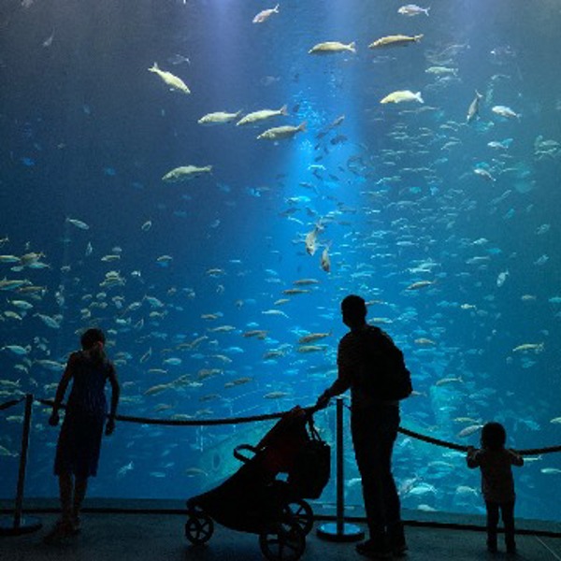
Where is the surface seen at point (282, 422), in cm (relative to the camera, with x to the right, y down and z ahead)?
(2, 102, 380)

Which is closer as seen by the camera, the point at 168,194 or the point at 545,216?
the point at 168,194

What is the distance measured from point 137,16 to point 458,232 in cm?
2163

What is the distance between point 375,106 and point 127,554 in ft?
77.2

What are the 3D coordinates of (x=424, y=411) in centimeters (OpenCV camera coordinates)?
(667, 607, 2430)

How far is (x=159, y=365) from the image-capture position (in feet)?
99.7

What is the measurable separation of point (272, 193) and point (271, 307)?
12.6 metres

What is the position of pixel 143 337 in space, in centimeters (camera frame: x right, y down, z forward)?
(-699, 289, 2686)

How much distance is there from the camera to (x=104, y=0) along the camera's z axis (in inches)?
714

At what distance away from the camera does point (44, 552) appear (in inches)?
152

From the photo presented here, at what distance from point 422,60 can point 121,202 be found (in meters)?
14.8

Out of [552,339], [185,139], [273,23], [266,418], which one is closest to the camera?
[266,418]

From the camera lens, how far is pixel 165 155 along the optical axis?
23.6 m

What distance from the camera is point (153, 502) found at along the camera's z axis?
5730 mm

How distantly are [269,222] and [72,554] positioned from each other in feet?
93.6

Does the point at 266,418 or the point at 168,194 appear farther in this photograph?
the point at 168,194

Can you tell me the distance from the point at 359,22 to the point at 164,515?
19892 millimetres

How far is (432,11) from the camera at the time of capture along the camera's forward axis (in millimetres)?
20516

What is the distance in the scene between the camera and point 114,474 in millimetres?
25922

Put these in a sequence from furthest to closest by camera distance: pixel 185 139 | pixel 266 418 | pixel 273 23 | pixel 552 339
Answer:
pixel 552 339 → pixel 185 139 → pixel 273 23 → pixel 266 418

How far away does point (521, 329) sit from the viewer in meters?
29.7

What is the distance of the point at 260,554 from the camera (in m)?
3.94

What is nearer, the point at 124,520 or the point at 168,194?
the point at 124,520
